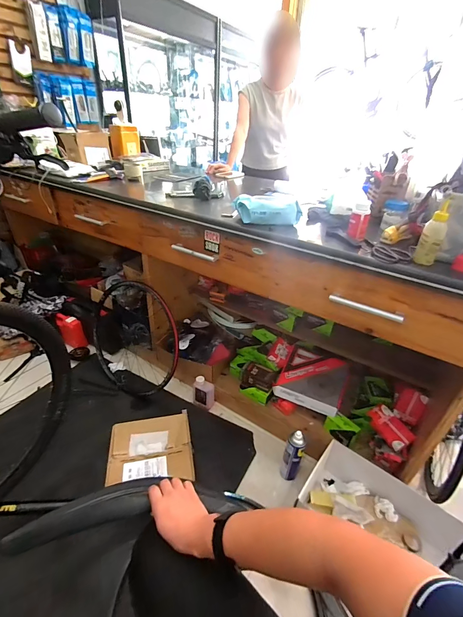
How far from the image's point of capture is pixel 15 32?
1729mm

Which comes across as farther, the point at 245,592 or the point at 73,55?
the point at 73,55

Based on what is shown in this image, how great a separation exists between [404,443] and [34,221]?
2317mm

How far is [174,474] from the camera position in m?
1.006

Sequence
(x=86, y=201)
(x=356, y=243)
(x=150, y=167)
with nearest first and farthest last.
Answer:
(x=356, y=243)
(x=86, y=201)
(x=150, y=167)

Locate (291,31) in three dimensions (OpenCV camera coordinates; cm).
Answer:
(32.7, -150.4, 160.4)

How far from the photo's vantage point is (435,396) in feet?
3.406

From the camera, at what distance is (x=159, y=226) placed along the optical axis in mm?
1138

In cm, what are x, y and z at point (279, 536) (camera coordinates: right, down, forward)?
(5.6, 27.0, 35.0)

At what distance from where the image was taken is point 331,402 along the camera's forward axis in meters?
1.179

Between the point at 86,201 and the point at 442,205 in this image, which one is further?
the point at 86,201

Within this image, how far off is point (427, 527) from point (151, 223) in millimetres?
1408

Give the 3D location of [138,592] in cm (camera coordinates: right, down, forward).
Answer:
(-15.5, 47.1, 49.0)

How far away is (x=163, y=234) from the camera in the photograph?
113.9cm

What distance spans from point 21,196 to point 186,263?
1.201 m

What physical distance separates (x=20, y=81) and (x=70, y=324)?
154.2 centimetres

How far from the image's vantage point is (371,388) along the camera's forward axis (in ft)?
3.985

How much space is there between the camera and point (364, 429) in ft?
3.882

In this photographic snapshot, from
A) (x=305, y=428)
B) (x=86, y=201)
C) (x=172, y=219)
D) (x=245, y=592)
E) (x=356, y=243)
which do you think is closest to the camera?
(x=245, y=592)

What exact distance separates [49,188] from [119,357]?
90.6cm

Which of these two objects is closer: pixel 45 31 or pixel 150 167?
pixel 150 167

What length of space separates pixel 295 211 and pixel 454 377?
75.5cm

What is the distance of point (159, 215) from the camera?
111.3 cm
